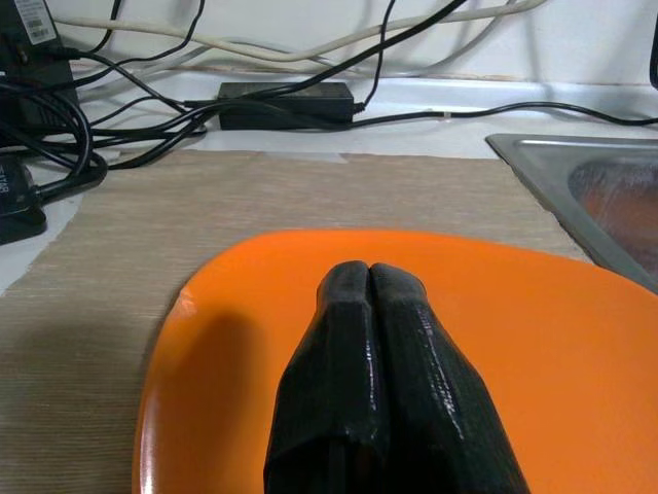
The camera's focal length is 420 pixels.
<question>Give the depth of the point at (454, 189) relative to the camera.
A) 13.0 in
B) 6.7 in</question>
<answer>A)</answer>
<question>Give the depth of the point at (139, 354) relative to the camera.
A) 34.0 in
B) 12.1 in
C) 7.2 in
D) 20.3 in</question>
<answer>C)</answer>
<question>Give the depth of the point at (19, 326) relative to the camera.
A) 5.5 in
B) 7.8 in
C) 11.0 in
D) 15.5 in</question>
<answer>B)</answer>
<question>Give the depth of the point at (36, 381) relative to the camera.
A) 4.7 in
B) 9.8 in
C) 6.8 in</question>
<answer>C)</answer>
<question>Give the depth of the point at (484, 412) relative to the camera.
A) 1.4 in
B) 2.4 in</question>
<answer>B)</answer>
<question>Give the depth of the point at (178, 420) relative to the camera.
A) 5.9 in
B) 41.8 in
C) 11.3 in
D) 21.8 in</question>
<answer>A)</answer>
